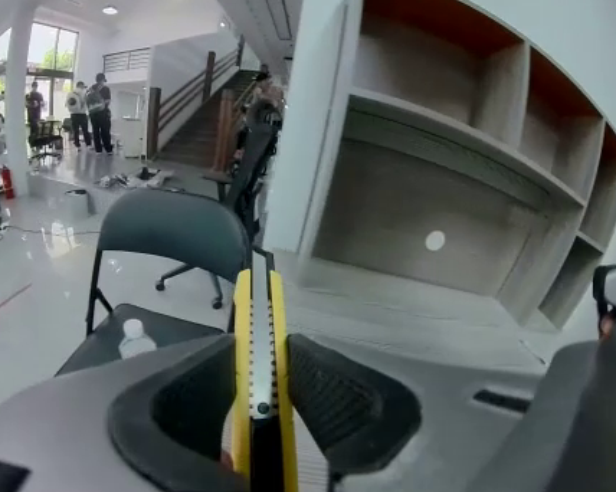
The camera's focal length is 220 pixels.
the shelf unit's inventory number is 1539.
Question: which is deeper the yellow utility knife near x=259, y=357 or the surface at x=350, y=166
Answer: The surface at x=350, y=166.

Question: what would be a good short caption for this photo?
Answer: gripper holding a yellow utility knife

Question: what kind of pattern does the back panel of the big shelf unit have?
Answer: greyish wood grain

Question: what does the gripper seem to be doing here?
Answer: it seems to be holding up a utility knife, maybe to move it somewhere.

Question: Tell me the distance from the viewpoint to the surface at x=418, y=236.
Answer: Approx. 0.49 metres.

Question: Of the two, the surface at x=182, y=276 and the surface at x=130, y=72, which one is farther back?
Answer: The surface at x=130, y=72.

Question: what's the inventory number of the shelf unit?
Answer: the shelf unit's inventory number is 1539.

